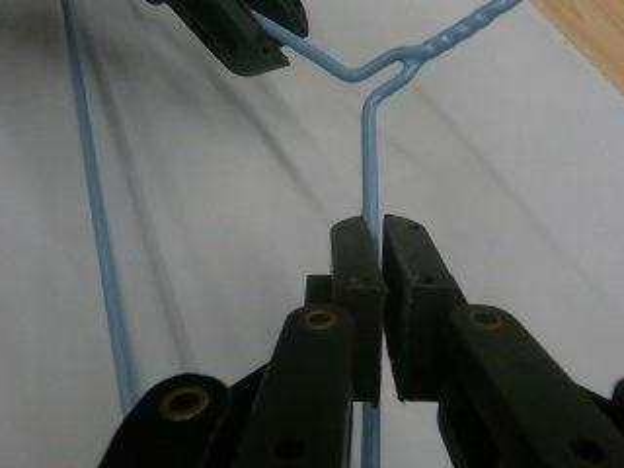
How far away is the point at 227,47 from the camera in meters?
0.155

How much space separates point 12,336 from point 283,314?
0.306 ft

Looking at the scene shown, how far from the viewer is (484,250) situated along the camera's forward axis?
0.571 feet

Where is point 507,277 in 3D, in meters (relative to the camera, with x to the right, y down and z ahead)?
(0.081, 0.018, 0.170)

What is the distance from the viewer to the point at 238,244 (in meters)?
0.169

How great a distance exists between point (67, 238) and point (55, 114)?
60 millimetres

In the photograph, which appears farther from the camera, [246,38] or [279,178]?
[279,178]

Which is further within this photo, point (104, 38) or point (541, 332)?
point (104, 38)

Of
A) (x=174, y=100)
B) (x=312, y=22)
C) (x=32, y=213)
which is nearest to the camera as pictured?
(x=32, y=213)

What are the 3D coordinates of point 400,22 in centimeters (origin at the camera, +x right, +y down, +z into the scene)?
(4.8, -11.4, 22.5)

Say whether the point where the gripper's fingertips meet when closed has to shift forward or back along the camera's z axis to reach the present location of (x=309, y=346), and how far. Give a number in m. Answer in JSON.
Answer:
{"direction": "back", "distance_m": 0.049}

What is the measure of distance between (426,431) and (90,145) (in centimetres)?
17.4

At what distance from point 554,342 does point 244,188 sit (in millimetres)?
139

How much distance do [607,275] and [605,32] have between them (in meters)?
0.186

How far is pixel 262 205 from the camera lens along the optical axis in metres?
0.177

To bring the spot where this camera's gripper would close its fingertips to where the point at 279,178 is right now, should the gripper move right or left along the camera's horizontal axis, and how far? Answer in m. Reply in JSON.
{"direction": "left", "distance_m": 0.028}

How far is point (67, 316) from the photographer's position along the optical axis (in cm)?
15.5

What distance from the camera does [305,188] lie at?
7.13 inches

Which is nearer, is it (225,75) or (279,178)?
(279,178)

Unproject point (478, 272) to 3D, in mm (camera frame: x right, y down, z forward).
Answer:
(68, 16, 170)

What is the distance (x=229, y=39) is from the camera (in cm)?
15.0

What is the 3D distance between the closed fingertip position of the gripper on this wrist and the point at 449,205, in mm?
85

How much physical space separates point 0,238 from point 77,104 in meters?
0.066

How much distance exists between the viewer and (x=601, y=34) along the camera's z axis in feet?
0.859

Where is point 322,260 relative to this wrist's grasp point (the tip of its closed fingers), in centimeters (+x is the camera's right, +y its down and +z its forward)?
(-1.0, 0.4, 5.7)

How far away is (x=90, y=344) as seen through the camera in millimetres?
151

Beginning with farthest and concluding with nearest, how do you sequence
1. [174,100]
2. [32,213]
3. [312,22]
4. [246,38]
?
[312,22] > [174,100] > [32,213] > [246,38]
